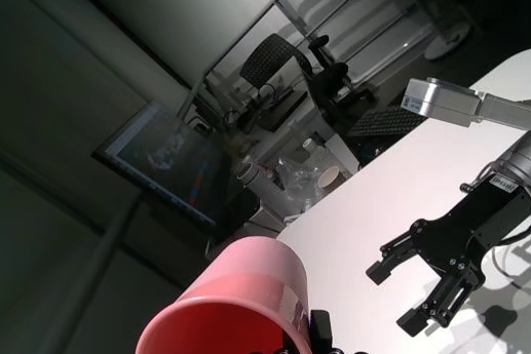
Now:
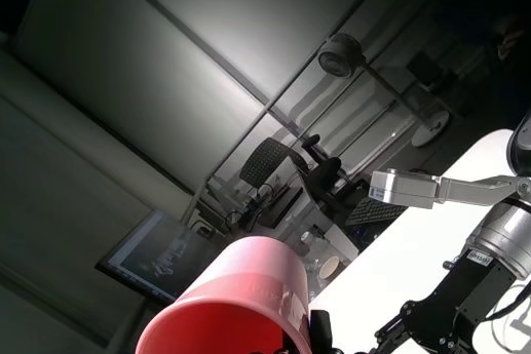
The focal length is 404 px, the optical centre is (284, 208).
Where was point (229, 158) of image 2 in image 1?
[230, 53]
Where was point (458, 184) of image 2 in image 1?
[501, 102]
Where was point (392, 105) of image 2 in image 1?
[411, 9]
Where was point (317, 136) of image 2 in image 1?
[326, 38]
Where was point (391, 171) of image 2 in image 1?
[432, 81]
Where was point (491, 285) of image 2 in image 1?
[511, 213]
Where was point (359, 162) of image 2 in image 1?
[367, 71]
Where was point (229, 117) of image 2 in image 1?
[233, 5]
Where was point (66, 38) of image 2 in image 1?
out of view
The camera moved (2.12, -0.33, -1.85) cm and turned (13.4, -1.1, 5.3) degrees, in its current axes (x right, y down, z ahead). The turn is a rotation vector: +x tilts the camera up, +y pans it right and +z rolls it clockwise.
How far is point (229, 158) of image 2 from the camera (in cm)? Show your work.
Match in image 1: (230, 53)
Lens distortion: small
Corrected for the turn = (230, 53) rotated by (-13.4, 1.1, -5.3) degrees = (232, 159)
Parallax in x = 232 - 229 = 3 px, too small to triangulate
Depth by eye: about 342.5 cm
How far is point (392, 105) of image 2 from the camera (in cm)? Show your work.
Match in image 1: (411, 9)
Lens distortion: small
Corrected for the turn = (411, 9) rotated by (-13.4, 1.1, -5.3) degrees = (395, 105)
Parallax in x = 395 - 392 = 3 px, too small to triangulate
Depth by eye: about 318.7 cm
